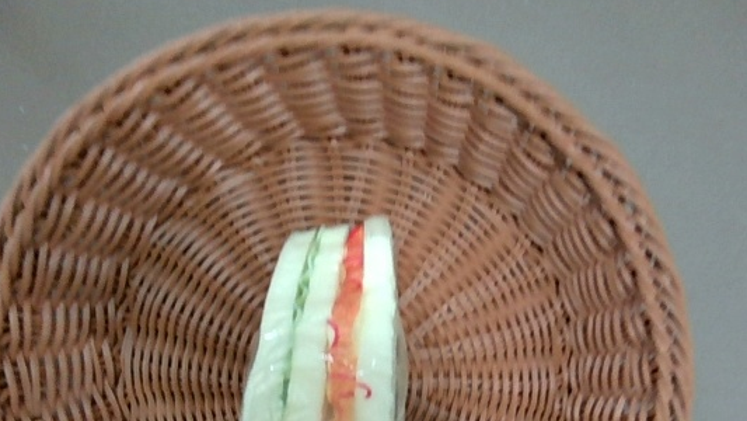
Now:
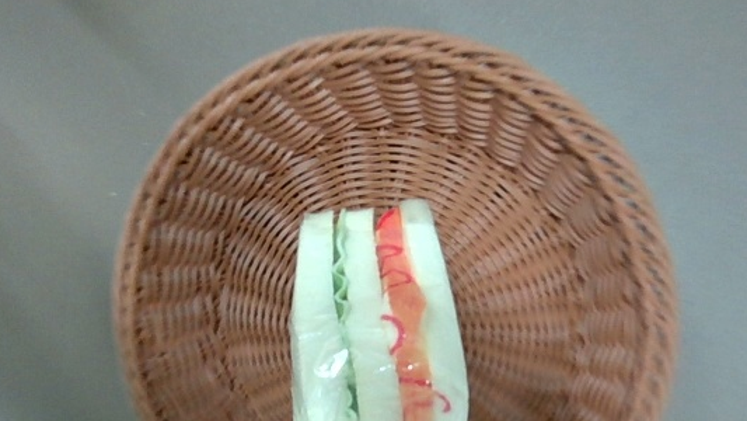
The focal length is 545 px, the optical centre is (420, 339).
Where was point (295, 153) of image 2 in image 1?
[224, 164]
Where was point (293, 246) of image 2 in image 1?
[221, 278]
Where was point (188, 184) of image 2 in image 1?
[80, 195]
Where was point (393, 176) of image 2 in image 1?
[348, 194]
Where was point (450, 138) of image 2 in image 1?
[417, 153]
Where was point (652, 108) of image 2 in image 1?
[636, 130]
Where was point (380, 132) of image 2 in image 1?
[332, 143]
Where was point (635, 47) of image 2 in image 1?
[617, 63]
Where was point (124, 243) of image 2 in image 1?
out of view
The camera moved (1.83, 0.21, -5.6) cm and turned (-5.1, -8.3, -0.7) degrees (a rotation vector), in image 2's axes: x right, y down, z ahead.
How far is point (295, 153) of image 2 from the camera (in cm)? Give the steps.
In image 1: (224, 164)
Lens distortion: small
Without the rotation = (224, 164) rotated by (5.1, 8.3, 0.7) degrees = (307, 115)
Parallax in y = 115 - 153 = -38 px
Pixels from centre = 115 - 339 = -224 px
Depth = (focal length × move down - pixels from centre × move ahead) / parallax = (545 × 0.21 - (-224) × (-5.6)) / (-38) = (114.45 - 1254.4) / (-38) = -1139.95 / (-38) = 30.0 cm
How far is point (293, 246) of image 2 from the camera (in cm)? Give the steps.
In image 1: (221, 278)
Lens distortion: small
Without the rotation = (221, 278) rotated by (5.1, 8.3, 0.7) degrees = (306, 230)
Parallax in y = 230 - 246 = -16 px
Pixels from centre = 230 - 339 = -109 px
Depth = (focal length × move down - pixels from centre × move ahead) / parallax = (545 × 0.21 - (-109) × (-5.6)) / (-16) = (114.45 - 610.4) / (-16) = -495.95 / (-16) = 31.0 cm
